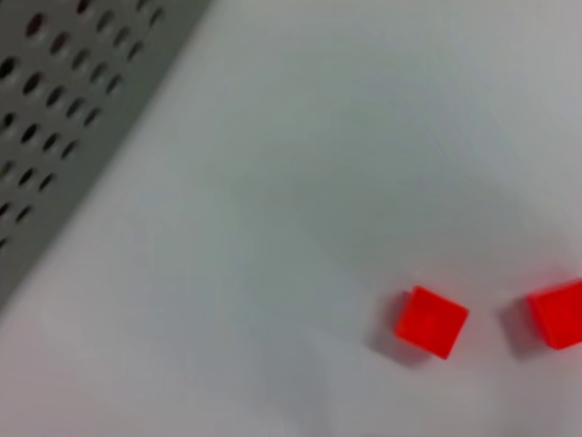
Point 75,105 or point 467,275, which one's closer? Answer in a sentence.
Of point 467,275 and point 75,105, nearest the camera position is point 75,105.
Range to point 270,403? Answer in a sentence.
Point 270,403 has a depth from the camera of 19.8 cm.
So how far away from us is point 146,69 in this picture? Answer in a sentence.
The range from the camera to point 146,69 is 18.0 cm.
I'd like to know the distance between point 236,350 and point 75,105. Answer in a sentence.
The straight-line distance between point 236,350 and point 75,105 is 8.8 cm.
